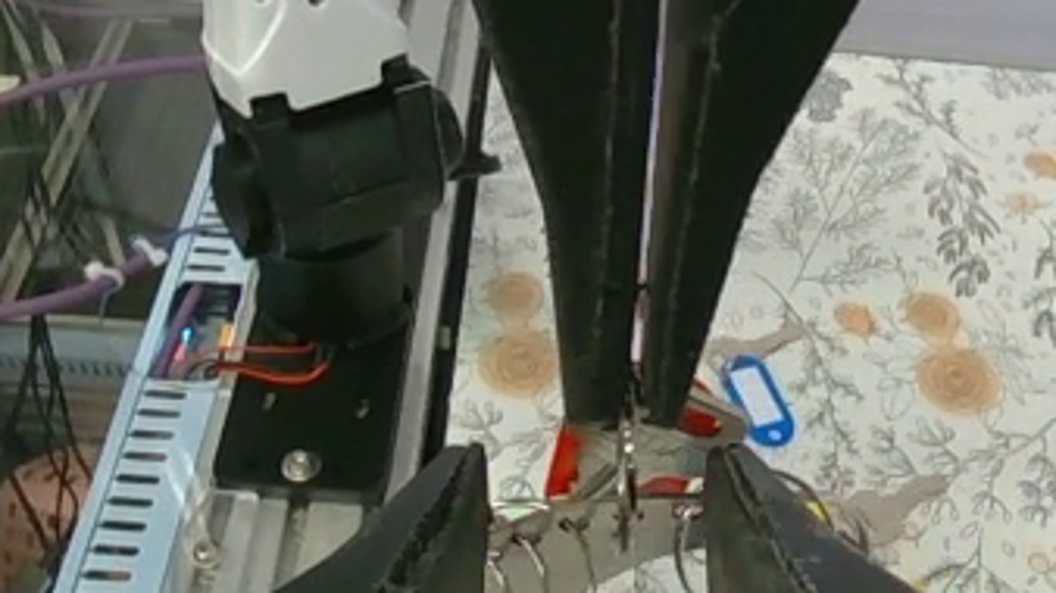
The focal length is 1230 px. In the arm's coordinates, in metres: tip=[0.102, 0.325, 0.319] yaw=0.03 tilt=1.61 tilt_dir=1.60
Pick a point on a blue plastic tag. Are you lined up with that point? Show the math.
Blue plastic tag: at (751, 382)
Where the gripper would land if lowered straight down: (599, 469)
Gap right in the picture ≈ 0.090 m
Gap up in the picture ≈ 0.265 m
Picture right, in the arm's axes = (cos(yaw), sin(yaw)) = (cos(0.03), sin(0.03)) = (1.000, 0.030)
Picture up, in the arm's axes = (-sin(yaw), cos(yaw)) = (-0.030, 1.000)
Move = gap right * picture right + gap up * picture up = 0.090 * (1.000, 0.030) + 0.265 * (-0.030, 1.000) = (0.082, 0.268) m
Target = tip + move = (0.102, 0.325) + (0.082, 0.268) = (0.184, 0.593) m
Distance to move = sqrt(0.082^2 + 0.268^2) = 0.280 m
Lined up (within 0.02 m)? 0.280 >= 0.02, so no
